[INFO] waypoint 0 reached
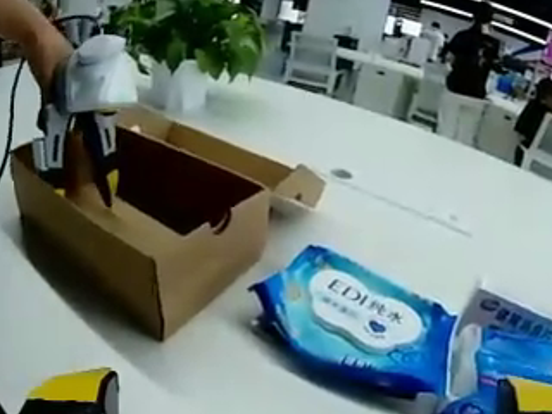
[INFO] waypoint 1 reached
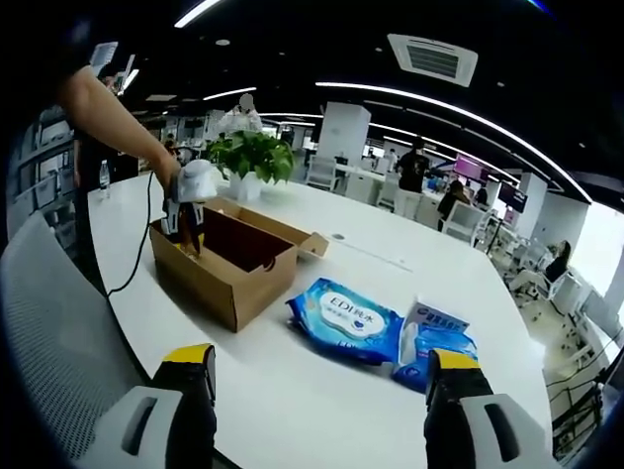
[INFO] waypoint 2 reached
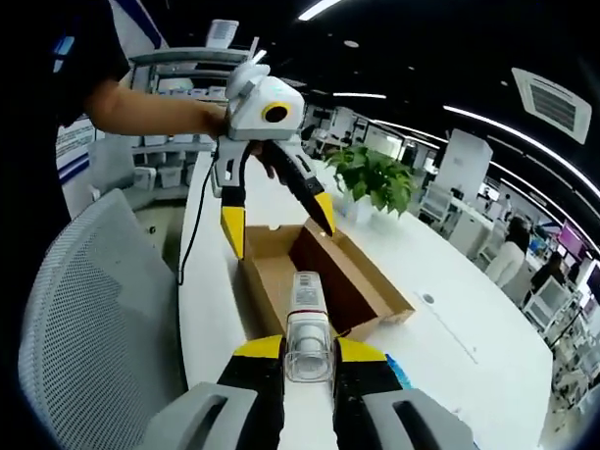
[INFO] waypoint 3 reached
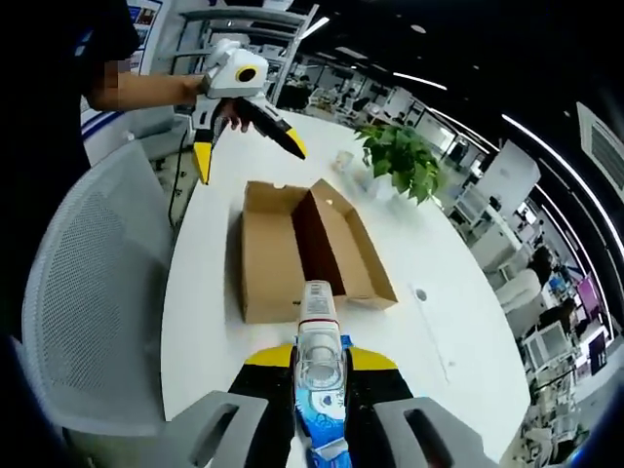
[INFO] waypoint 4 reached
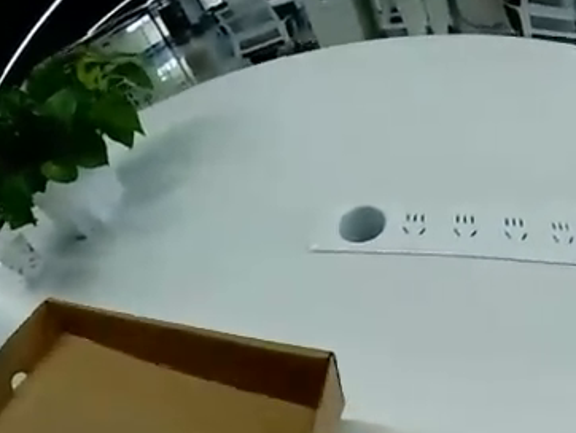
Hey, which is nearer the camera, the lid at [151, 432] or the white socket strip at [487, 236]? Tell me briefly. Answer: Closer: the lid
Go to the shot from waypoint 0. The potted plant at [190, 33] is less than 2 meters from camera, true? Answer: Yes.
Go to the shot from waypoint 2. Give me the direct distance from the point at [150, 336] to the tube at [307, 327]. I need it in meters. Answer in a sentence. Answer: It's about 0.268 meters.
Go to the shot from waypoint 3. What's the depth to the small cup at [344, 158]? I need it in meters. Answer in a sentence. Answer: The depth is 0.808 meters.
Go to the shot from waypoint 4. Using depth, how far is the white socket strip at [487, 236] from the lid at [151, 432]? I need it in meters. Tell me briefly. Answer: Straight line: 0.272 meters.
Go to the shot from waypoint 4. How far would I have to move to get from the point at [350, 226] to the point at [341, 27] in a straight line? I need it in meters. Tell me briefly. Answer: roughly 2.775 meters
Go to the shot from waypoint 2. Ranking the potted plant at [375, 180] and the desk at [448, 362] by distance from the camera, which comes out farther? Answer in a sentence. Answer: My answer is the potted plant.
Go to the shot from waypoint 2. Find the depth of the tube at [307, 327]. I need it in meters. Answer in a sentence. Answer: It's 0.114 meters away.
